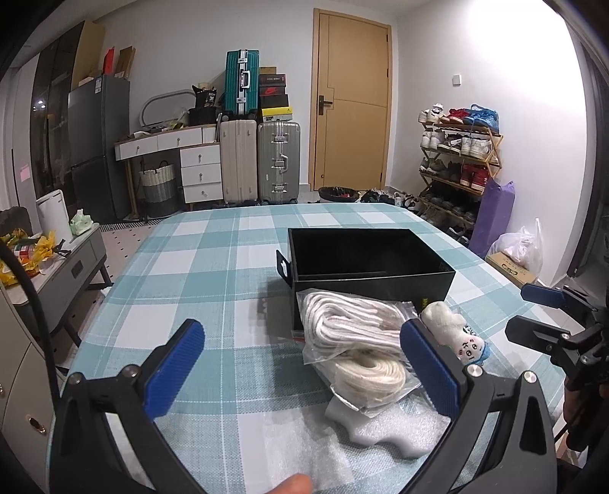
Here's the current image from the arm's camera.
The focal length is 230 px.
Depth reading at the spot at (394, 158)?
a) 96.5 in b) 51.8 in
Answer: a
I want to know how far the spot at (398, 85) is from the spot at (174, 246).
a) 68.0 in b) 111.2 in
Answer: b
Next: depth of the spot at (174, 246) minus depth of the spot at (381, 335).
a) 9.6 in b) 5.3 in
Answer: a
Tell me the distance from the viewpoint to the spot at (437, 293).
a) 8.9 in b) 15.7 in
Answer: a
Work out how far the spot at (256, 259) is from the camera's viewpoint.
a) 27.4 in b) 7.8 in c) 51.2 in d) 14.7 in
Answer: d
